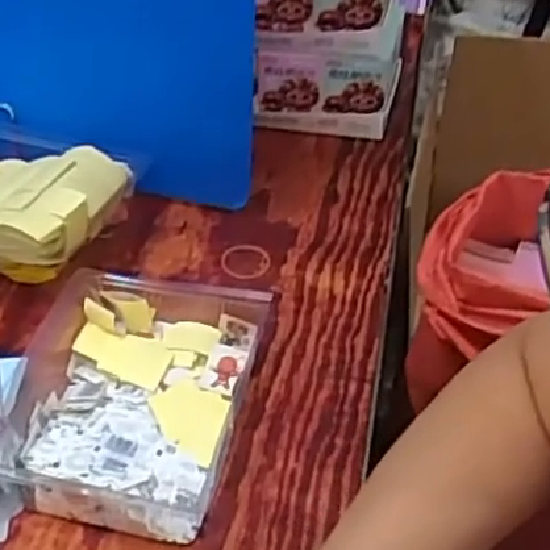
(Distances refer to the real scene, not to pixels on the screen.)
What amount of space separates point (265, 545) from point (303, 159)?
1.515ft

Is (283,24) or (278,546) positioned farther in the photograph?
(283,24)

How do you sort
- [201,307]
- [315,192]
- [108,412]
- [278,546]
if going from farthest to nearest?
[315,192]
[201,307]
[108,412]
[278,546]

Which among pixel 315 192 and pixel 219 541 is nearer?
pixel 219 541

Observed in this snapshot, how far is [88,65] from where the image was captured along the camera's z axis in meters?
1.187

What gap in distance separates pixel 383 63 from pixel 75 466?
0.523m

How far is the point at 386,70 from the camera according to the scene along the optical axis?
0.895m

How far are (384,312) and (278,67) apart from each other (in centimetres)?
30.6

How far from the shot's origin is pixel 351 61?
2.872 ft

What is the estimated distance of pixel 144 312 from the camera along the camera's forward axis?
66.8cm

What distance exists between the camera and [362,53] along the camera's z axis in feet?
2.855

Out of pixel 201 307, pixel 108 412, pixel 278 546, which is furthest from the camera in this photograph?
pixel 201 307

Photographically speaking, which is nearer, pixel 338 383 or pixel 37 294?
pixel 338 383

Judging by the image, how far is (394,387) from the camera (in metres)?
0.733

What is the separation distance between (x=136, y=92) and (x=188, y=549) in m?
0.855

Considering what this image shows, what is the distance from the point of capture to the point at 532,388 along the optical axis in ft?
1.448

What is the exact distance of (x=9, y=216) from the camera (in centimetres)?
66.5

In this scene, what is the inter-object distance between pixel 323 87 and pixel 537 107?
28.6 centimetres

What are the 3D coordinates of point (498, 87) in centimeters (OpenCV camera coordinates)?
(25.0, -21.2, 103.5)

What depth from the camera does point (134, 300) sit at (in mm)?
668

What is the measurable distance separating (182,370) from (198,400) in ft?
0.098

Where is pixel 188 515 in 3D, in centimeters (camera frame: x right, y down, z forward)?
(-5.7, 15.9, 56.2)

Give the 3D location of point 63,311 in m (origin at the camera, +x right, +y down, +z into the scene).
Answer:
(-0.165, 0.028, 0.661)
